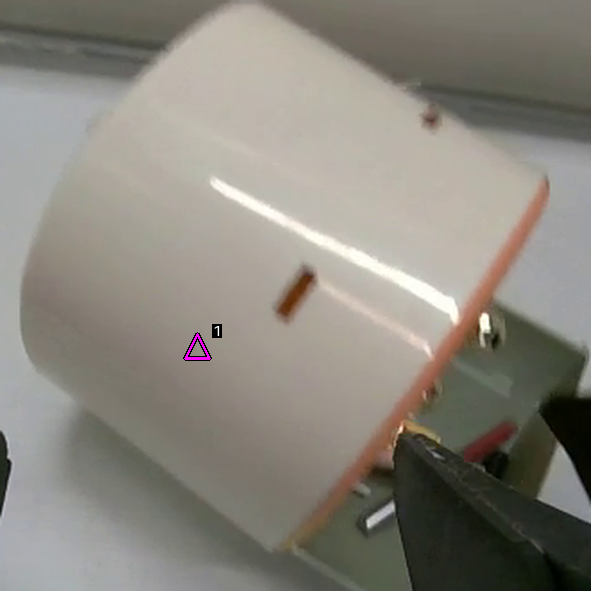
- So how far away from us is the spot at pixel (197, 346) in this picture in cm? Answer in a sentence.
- Seen from the camera, the spot at pixel (197, 346) lies at a depth of 28.2 centimetres.
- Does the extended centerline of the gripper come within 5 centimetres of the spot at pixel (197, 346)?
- nope
